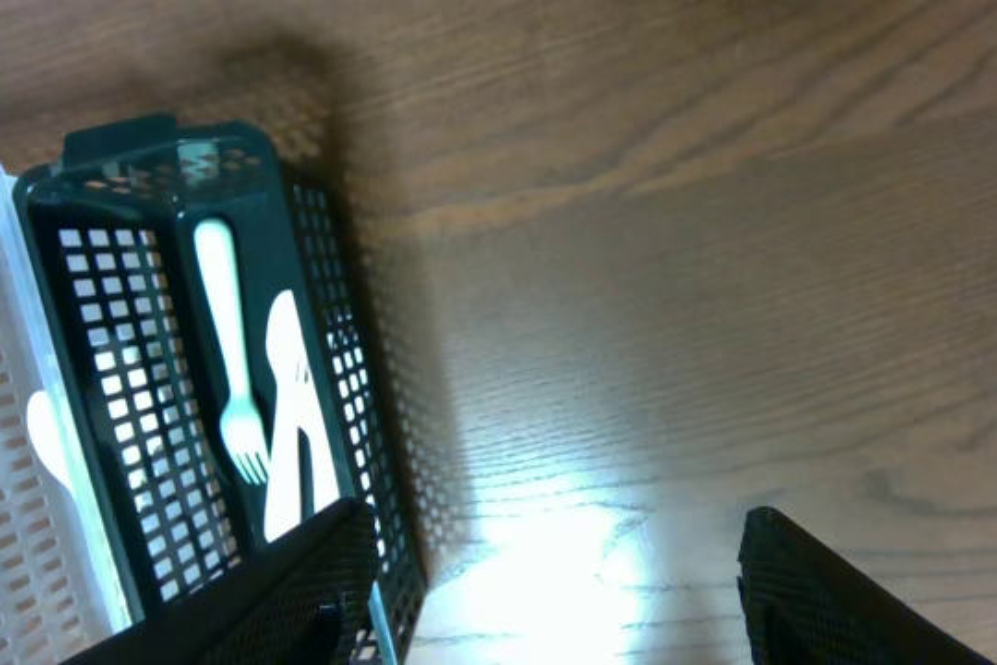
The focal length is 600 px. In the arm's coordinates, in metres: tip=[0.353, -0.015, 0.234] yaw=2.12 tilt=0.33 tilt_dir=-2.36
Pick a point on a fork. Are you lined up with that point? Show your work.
Fork: pixel (240, 427)
Spot straight below the gripper: (591, 346)
Gap right in the picture ≈ -0.203 m
Gap up in the picture ≈ -0.049 m
Picture right, in the arm's axes = (cos(yaw), sin(yaw)) = (cos(2.12), sin(2.12)) = (-0.522, 0.853)
Picture up, in the arm's axes = (-sin(yaw), cos(yaw)) = (-0.853, -0.522)
Move = gap right × picture right + gap up × picture up = -0.203 × (-0.522, 0.853) + (-0.049) × (-0.853, -0.522) = (0.148, -0.148) m
New position = tip + move = (0.353, -0.015) + (0.148, -0.148) = (0.501, -0.163) m
Distance to move = √(0.148² + (-0.148)²) = 0.209 m
Lined up (within 0.02 m)? 0.209 ≥ 0.02, so no
